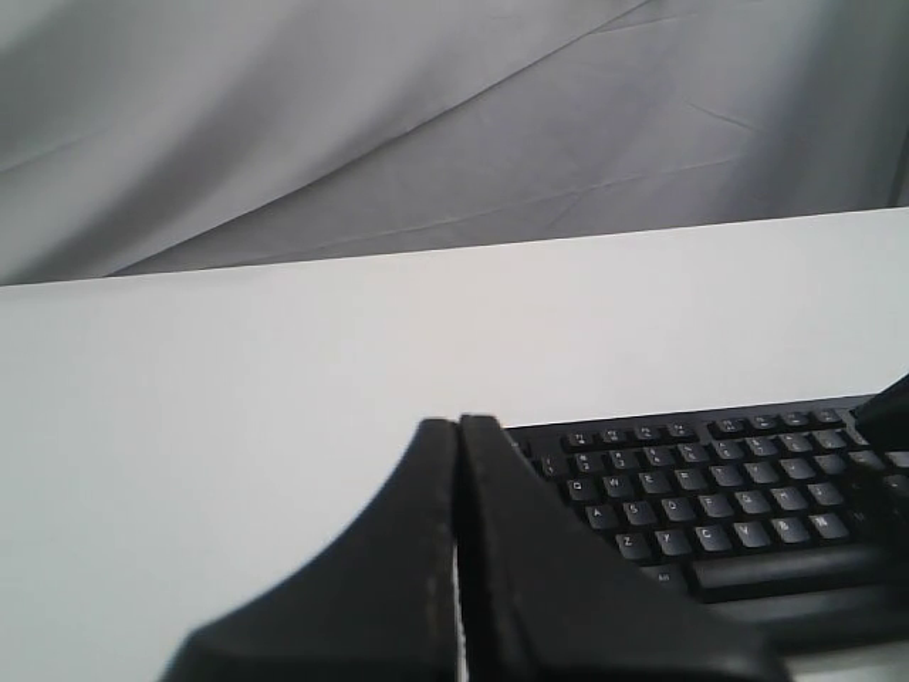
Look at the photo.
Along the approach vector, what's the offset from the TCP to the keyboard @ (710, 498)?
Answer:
Estimated 18.8 centimetres.
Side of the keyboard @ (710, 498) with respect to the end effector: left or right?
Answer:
I'm going with right.
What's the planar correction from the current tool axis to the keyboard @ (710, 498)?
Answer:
Move 12.4 centimetres right and 13.4 centimetres down.
